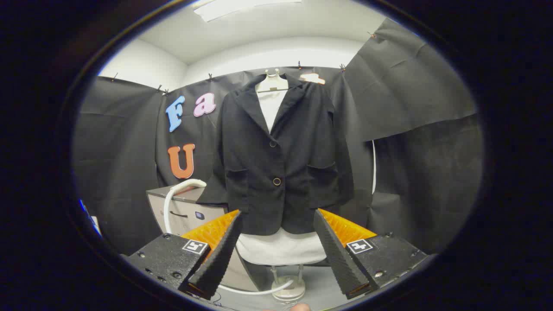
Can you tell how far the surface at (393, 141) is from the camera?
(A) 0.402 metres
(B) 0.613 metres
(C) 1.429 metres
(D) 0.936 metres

(B) 0.613 metres

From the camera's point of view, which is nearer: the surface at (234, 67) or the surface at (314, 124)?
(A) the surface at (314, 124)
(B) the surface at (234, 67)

(A) the surface at (314, 124)

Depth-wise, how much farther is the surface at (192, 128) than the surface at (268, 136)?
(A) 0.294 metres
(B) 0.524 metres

(B) 0.524 metres

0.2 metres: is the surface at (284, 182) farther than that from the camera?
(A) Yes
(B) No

(A) Yes

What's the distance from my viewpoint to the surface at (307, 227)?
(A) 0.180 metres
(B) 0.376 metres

(B) 0.376 metres

